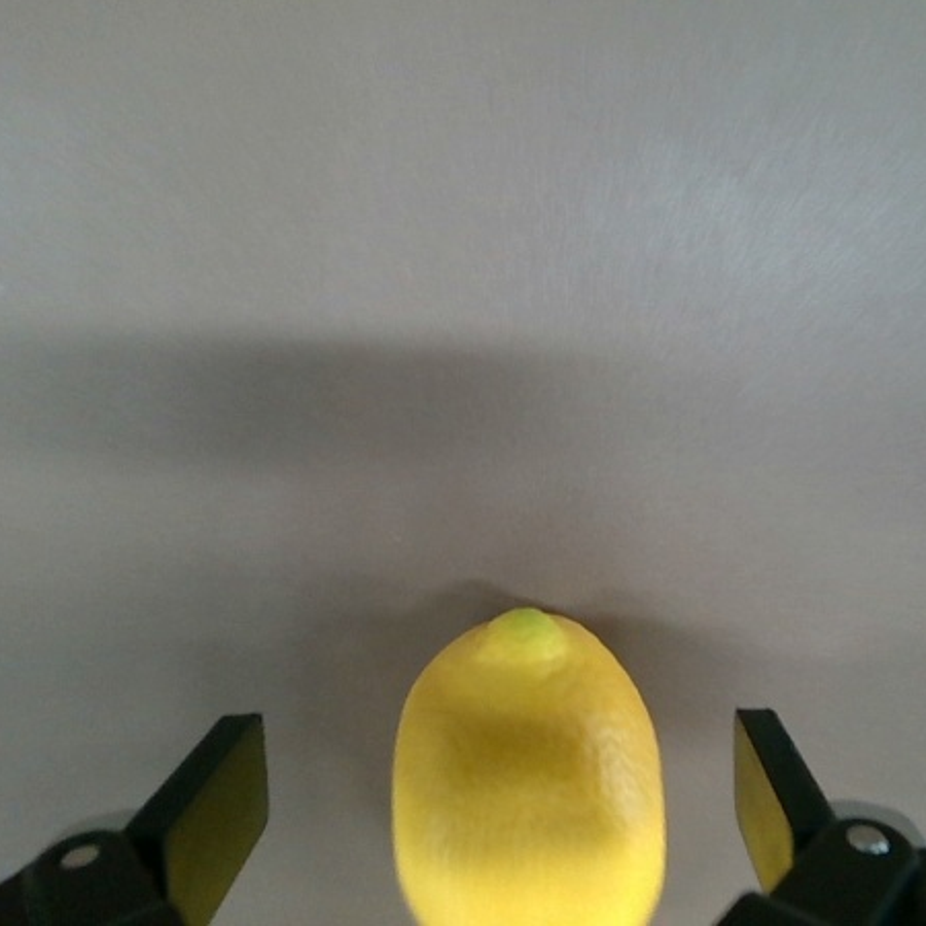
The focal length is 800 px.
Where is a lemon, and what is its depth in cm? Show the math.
Location: (529, 772)
Edges: (394, 767), (661, 767)
Apparent size = 661 - 394 = 267 px
True size ≈ 5.7 cm
Distance = focal length × true size / apparent size = 800 × 5.7 / 267 = 17.1 cm
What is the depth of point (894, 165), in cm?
18.9
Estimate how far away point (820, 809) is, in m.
0.114
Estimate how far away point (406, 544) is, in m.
0.204
